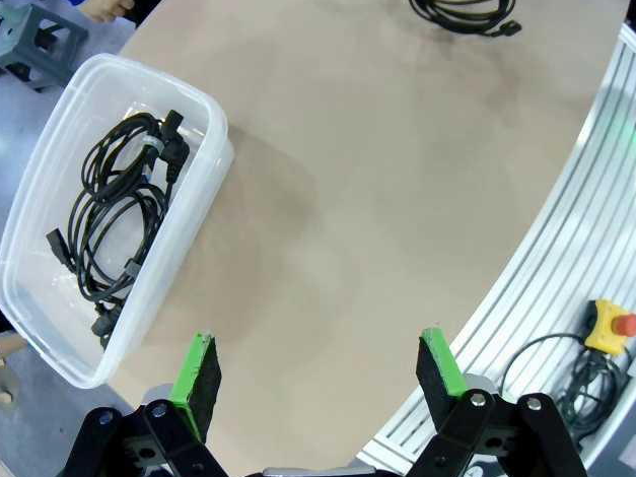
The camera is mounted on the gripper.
The range from the camera to pixel (205, 89) is 42.8 cm.
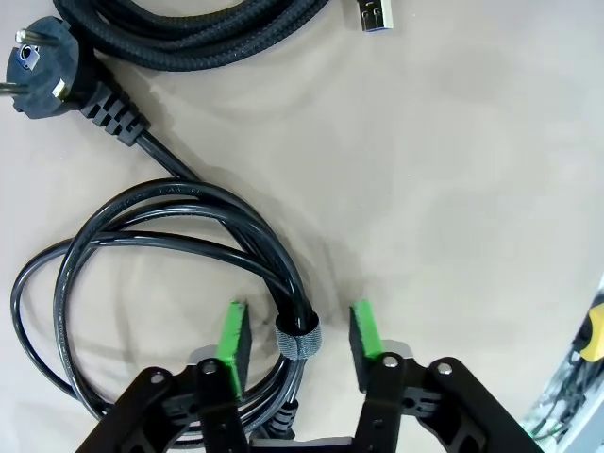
The range from the camera to pixel (135, 159) is 12.4 cm.
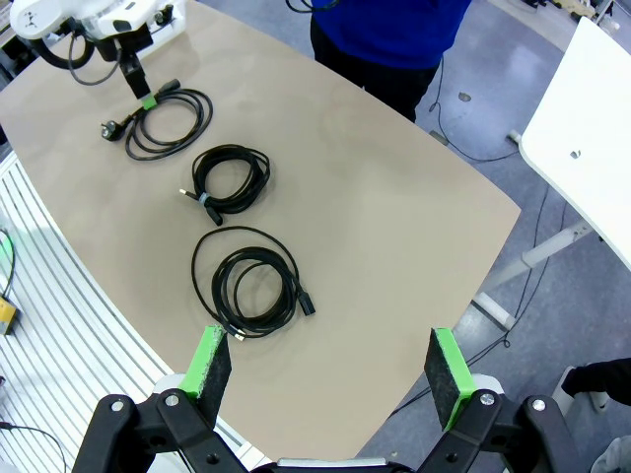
The range from the camera to pixel (377, 452) is 123.6 cm.
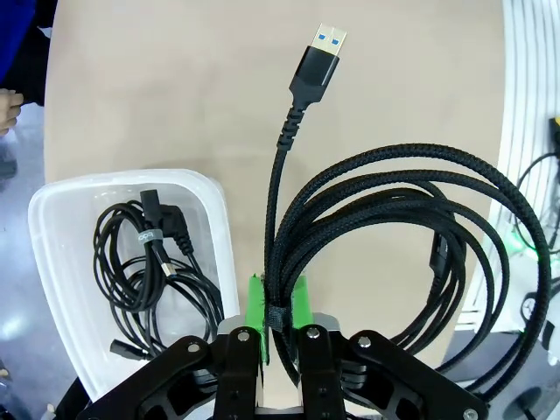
The range from the camera to pixel (259, 202) is 35.6 cm.
